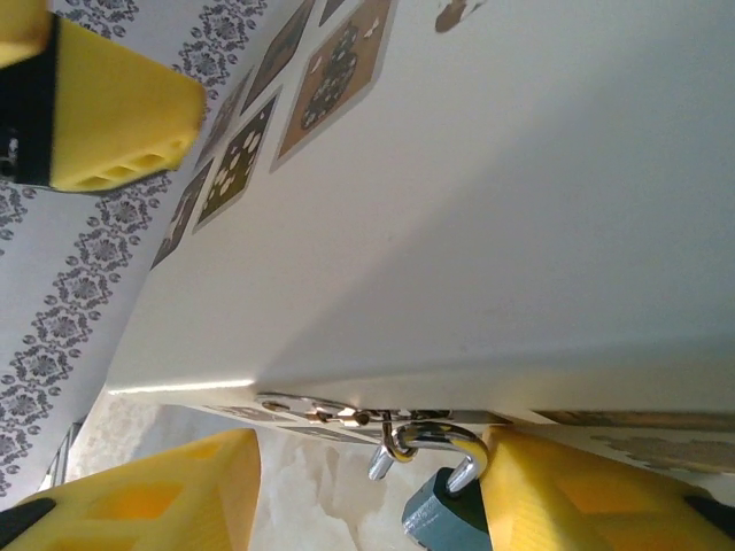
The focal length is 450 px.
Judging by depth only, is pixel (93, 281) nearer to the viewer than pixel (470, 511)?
no

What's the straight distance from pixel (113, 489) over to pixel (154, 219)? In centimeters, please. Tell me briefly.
Straight line: 64.9cm.

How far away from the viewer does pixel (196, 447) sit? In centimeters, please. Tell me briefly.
Somewhere near 8.1cm.

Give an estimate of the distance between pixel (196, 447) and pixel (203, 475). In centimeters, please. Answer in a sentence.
They're about 1.2cm apart.

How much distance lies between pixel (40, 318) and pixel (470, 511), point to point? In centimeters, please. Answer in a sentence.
It's about 68.2cm.

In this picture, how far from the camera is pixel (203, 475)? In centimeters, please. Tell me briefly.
Approximately 7.0cm.

